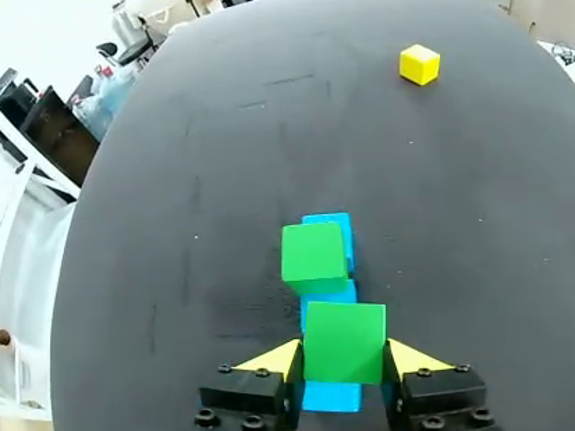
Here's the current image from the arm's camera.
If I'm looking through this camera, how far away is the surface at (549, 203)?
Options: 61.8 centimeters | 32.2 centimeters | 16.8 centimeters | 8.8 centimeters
16.8 centimeters
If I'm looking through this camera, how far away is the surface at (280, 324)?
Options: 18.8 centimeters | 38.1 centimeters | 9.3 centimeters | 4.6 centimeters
18.8 centimeters
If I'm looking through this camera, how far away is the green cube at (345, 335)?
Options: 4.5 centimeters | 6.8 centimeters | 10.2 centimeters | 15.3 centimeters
10.2 centimeters
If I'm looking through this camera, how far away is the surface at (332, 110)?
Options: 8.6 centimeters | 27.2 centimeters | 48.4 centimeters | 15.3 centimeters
27.2 centimeters
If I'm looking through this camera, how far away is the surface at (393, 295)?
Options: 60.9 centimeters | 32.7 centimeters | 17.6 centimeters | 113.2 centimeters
17.6 centimeters
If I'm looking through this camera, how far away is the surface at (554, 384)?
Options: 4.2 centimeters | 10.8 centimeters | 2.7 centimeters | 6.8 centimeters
10.8 centimeters
